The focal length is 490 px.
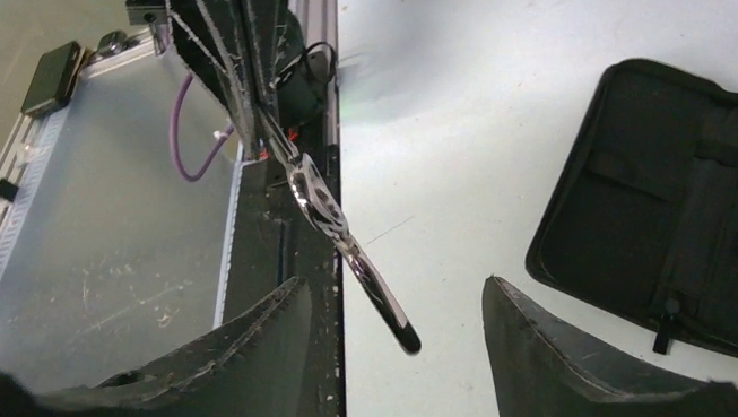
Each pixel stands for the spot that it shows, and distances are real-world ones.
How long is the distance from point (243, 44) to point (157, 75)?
0.62m

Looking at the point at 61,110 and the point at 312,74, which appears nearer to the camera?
the point at 312,74

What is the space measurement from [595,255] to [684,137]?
0.13m

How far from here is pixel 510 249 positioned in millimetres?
399

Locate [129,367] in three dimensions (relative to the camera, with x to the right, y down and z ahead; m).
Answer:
(-0.232, 0.155, 0.477)

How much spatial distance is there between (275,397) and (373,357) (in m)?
0.30

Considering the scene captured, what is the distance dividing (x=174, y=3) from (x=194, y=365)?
20.3 cm

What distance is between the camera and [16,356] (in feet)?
1.81

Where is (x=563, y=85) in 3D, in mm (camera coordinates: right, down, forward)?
(191, -121, 469)

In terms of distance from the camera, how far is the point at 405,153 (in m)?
0.50

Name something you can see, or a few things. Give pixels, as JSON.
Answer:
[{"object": "scissors", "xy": [349, 252]}]

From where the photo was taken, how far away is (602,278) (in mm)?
337

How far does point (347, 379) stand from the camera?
0.39 m

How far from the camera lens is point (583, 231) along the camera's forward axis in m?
0.35

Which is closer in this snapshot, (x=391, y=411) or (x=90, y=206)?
(x=391, y=411)

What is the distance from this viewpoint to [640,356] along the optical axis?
1.046ft

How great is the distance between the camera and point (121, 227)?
604mm

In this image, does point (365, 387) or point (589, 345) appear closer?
point (589, 345)
